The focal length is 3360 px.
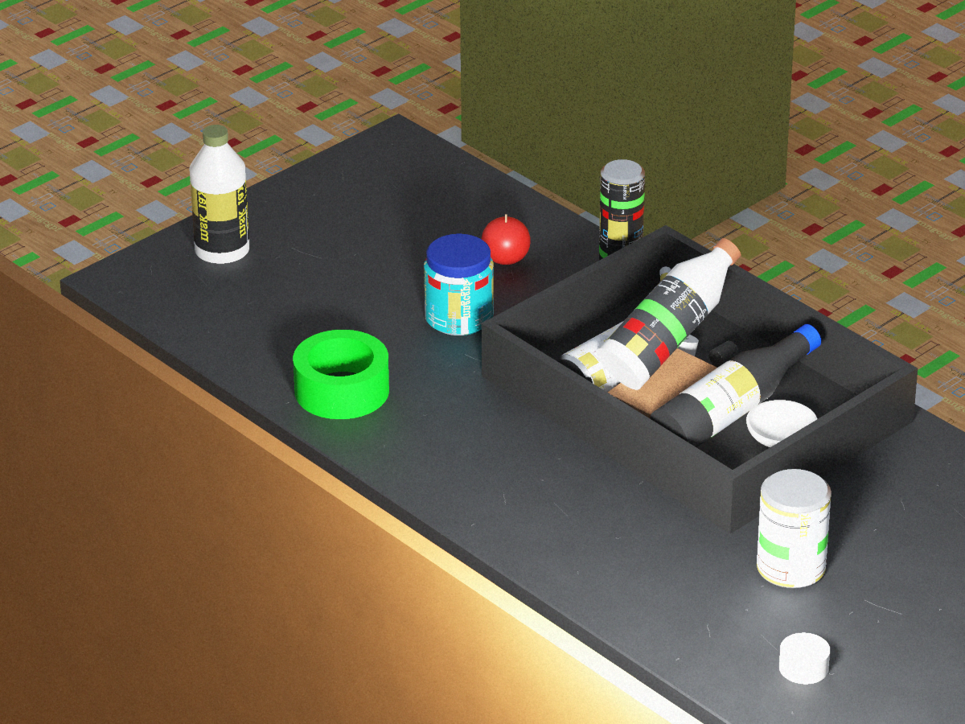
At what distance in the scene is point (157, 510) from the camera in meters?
3.555

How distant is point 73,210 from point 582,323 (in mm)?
2113

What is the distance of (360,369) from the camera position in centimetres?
390.7

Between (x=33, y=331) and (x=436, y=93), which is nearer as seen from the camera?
(x=33, y=331)

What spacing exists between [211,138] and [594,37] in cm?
175.6

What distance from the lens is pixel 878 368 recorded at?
3.822m

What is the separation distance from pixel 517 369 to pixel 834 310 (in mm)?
1885

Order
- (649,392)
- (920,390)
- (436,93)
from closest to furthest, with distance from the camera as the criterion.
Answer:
1. (649,392)
2. (920,390)
3. (436,93)

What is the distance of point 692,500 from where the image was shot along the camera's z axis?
3.696m

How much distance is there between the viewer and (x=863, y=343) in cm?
382.9

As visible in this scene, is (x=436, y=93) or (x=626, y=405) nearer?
(x=626, y=405)

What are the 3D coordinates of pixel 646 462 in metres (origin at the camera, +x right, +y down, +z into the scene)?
(0.182, 0.112, 3.732)

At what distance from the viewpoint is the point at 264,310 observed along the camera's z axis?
401.9 cm

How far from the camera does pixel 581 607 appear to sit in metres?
3.569

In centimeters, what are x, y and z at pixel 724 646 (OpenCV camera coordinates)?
(25.3, 29.7, 351.7)

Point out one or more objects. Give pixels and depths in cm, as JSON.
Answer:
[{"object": "cylinder", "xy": [723, 353], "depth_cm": 390.1}, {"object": "bottle", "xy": [733, 388], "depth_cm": 374.4}]

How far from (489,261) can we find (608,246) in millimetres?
187

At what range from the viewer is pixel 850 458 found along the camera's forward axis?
12.381 ft
